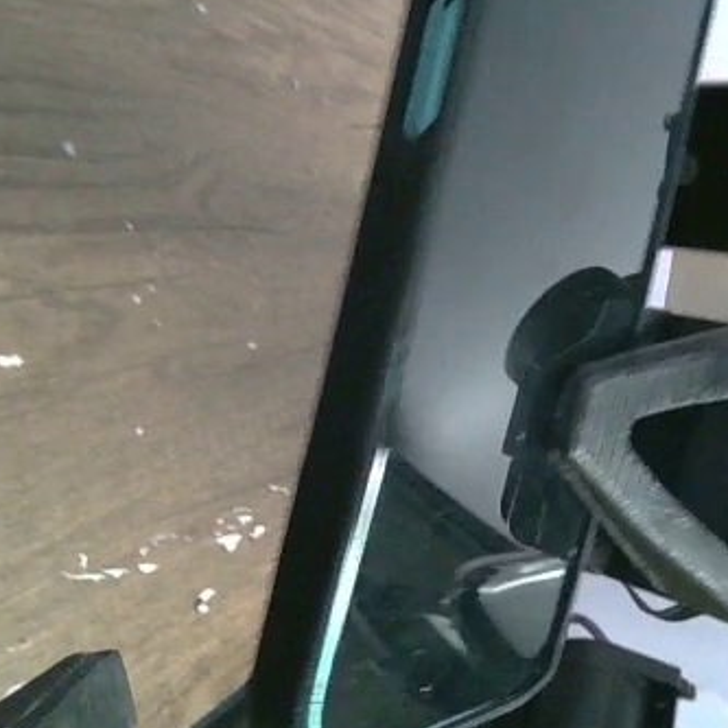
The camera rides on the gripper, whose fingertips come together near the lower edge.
Operator: to reach the dark phone case near [379, 357] the gripper should move how much each direction in its frame
Give it in inches. No need to be exact.
Robot: 0 inches to the left, 1 inch up, 1 inch forward
